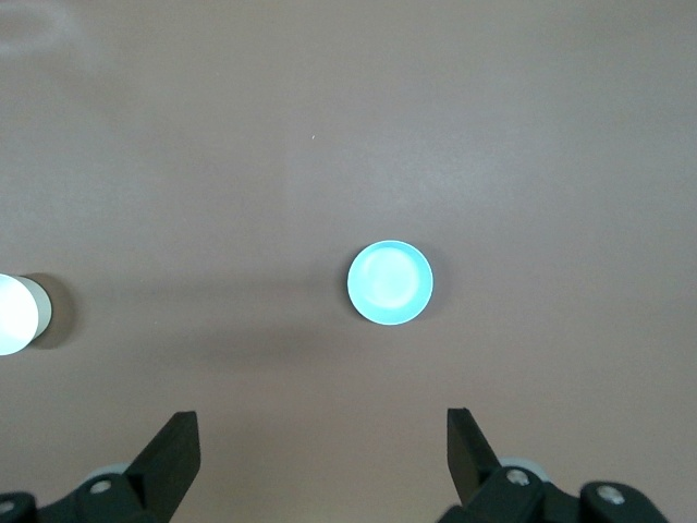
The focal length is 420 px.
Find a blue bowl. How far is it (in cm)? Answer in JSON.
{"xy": [390, 282], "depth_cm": 62.9}
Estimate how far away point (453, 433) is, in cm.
14.1
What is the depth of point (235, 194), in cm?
62.7
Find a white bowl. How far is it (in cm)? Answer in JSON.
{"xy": [13, 314], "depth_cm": 59.1}
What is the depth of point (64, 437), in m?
0.674
